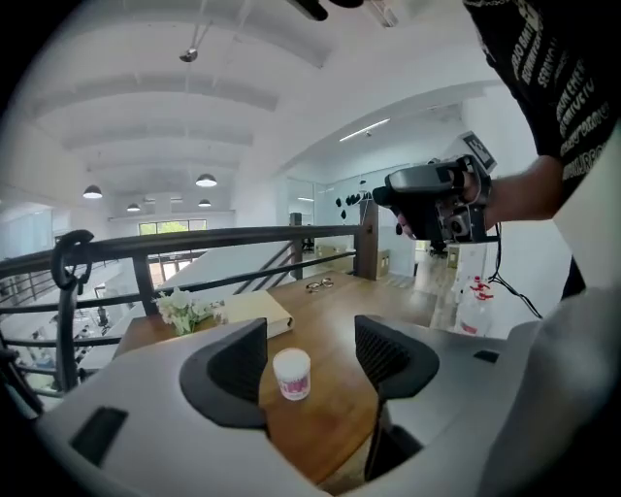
(1) Looking at this photo, what's the depth of the dark railing near column 194, row 237? Answer in m.
Solution: ~0.49 metres.
(2) Is the spot at pixel column 258, row 146 more in the foreground than the container near column 291, row 374?
Solution: No.
(3) distance from camera to the spot at pixel column 358, row 232? Answer in m.
Solution: ~1.26 metres.
(4) Which one's further back, the spot at pixel column 409, row 252 or the spot at pixel column 299, row 302?
Solution: The spot at pixel column 409, row 252.
(5) Hey, which is nearer the camera, the spot at pixel column 198, row 316 or the spot at pixel column 441, row 266?
Solution: The spot at pixel column 198, row 316.
